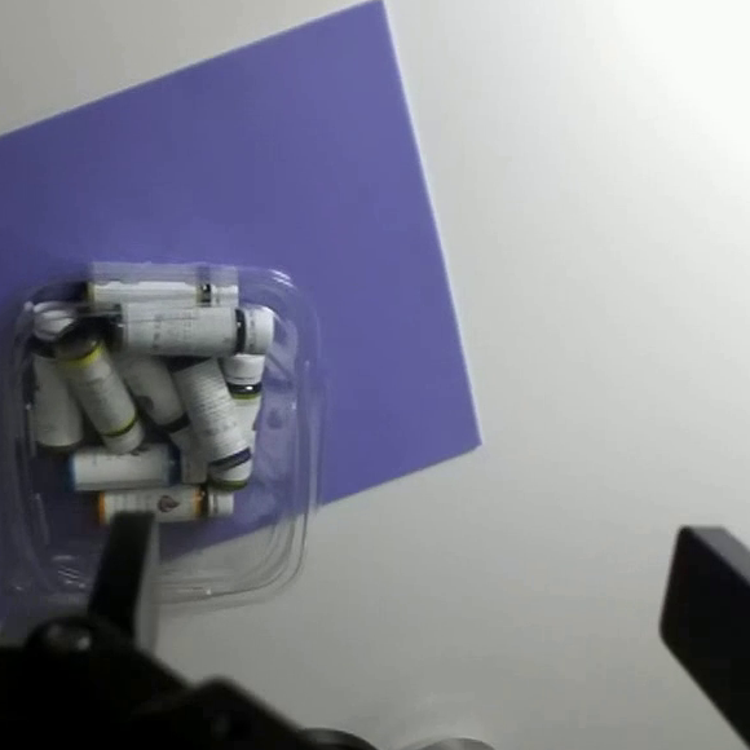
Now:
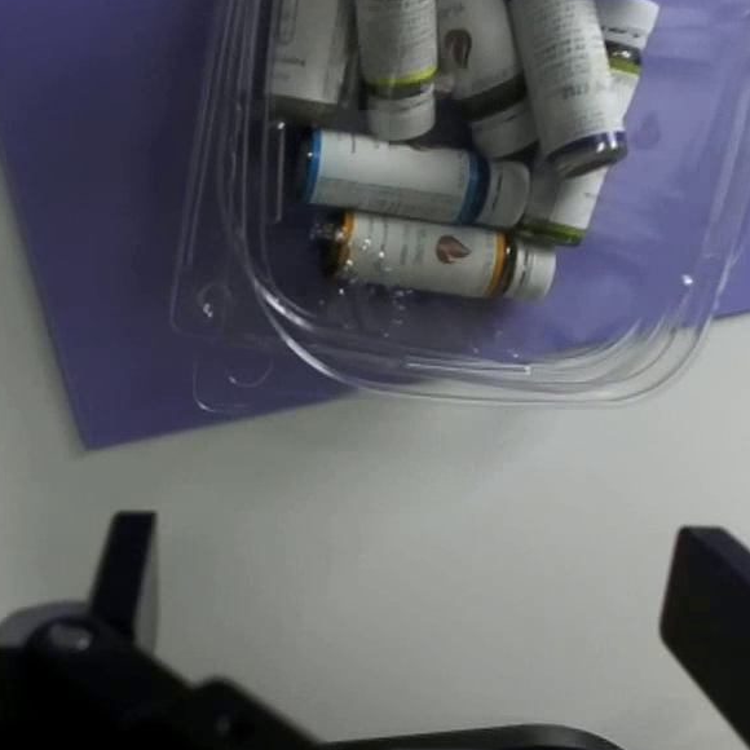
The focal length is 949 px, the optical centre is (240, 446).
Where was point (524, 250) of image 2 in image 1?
[213, 493]
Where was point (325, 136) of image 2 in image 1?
[76, 458]
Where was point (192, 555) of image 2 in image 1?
hidden
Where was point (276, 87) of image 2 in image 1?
[40, 439]
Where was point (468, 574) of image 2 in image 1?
[232, 655]
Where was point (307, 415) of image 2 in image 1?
hidden
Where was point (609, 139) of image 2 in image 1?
[236, 456]
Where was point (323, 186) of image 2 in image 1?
[80, 486]
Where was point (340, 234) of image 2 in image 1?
[97, 505]
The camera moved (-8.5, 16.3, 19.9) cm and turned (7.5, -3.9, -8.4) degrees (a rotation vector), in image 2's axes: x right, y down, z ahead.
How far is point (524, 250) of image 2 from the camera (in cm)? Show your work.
Match in image 1: (213, 493)
Lens distortion: small
Corrected for the turn = (213, 493) rotated by (-7.5, 3.9, 8.4) degrees = (262, 619)
Disparity in y = 619 − 250 = 369 px
Pixels from centre = 619 − 446 = 173 px
Depth = (focal length × move down − pixels from centre × move ahead) ÷ disparity = (949 × 16.3 − 173 × 19.9) ÷ 369 = (15468.7 − 3442.7) ÷ 369 = 12026 ÷ 369 = 32.6 cm
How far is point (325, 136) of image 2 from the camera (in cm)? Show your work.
Match in image 1: (76, 458)
Lens distortion: small
Corrected for the turn = (76, 458) rotated by (-7.5, 3.9, 8.4) degrees = (131, 563)
Disparity in y = 563 − 136 = 427 px
Pixels from centre = 563 − 446 = 117 px
Depth = (focal length × move down − pixels from centre × move ahead) ÷ disparity = (949 × 16.3 − 117 × 19.9) ÷ 427 = (15468.7 − 2328.3) ÷ 427 = 13140.4 ÷ 427 = 30.8 cm
